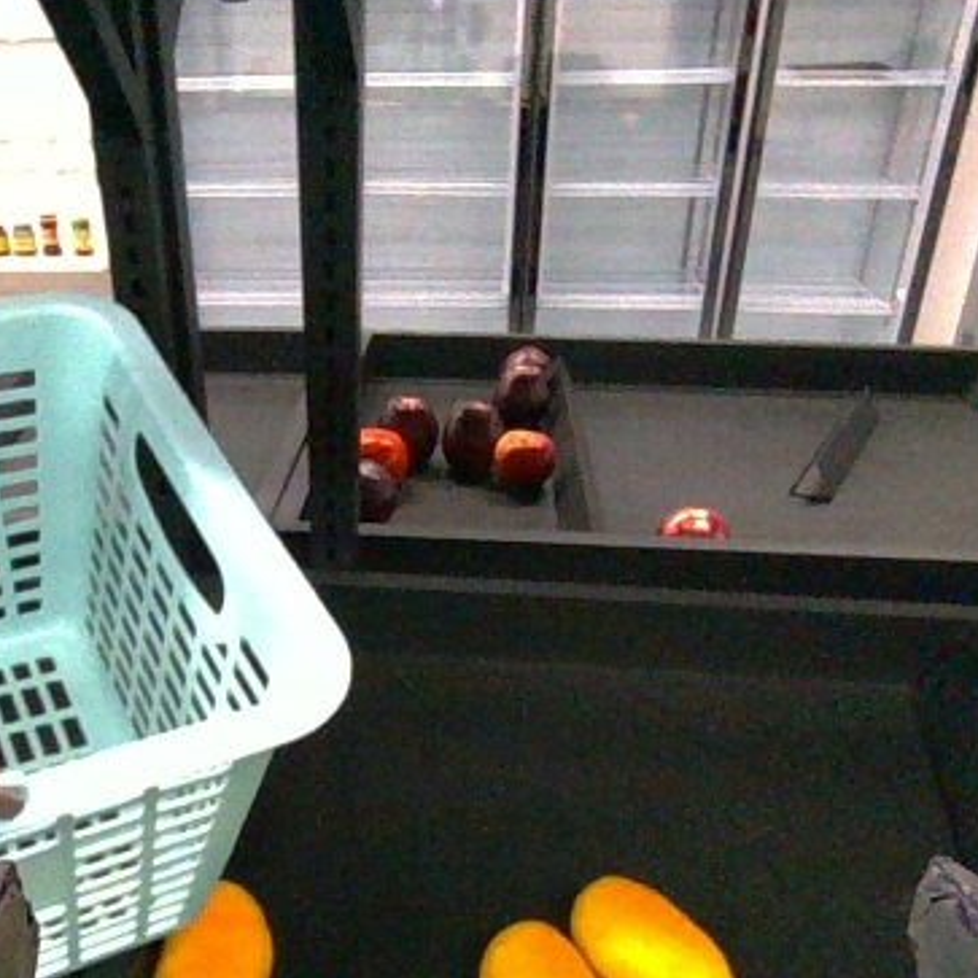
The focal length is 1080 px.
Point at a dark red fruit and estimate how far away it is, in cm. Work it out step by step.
Position in the image: (475, 427)
Endpoints: (457, 478), (483, 401)
Size in pixels = √((483 - 457)² + (478 - 401)²) = 81 px
Real size ≈ 9.0 cm
Depth = focal length · real size / size in pixels = 1080 · 9.0 / 81 = 120.0 cm
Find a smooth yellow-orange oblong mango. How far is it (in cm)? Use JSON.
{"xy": [216, 960], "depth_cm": 60.5}
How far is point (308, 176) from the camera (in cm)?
78.7
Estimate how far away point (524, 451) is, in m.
1.157
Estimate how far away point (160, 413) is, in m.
0.452
